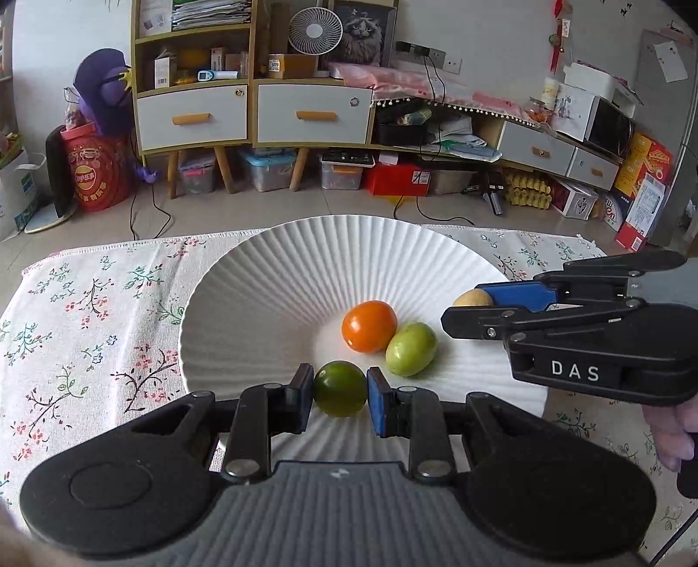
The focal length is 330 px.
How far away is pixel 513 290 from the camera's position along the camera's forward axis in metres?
0.17

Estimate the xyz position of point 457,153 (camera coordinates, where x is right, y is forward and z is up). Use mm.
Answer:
(423, 1022, 518)

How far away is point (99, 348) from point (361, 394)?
0.18 metres

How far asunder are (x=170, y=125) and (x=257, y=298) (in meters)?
0.94

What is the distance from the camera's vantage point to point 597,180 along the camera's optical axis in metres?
1.22

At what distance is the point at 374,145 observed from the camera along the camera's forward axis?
1.01 m

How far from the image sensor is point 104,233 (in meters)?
0.84

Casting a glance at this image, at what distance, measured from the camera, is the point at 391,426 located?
10.1 centimetres

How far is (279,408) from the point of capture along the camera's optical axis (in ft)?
0.34

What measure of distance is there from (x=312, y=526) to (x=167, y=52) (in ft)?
3.78

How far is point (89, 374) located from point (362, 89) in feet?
3.34

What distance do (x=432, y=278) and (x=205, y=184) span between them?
3.379 feet

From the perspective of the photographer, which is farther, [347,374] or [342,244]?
[342,244]

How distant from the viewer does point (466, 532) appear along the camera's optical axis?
0.135 ft

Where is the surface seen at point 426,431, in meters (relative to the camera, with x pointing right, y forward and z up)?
(0.022, 0.076, -0.034)

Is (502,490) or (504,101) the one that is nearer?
(502,490)

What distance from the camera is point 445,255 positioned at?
0.23m

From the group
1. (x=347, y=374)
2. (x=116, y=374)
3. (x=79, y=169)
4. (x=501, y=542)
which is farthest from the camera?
(x=79, y=169)

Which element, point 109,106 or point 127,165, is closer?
point 109,106

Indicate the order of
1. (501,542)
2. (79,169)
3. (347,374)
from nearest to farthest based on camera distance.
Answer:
(501,542)
(347,374)
(79,169)

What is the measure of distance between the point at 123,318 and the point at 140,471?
19.7cm

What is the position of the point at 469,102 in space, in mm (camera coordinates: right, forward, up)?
(467, 937, 700)

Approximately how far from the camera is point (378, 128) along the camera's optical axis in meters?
0.98
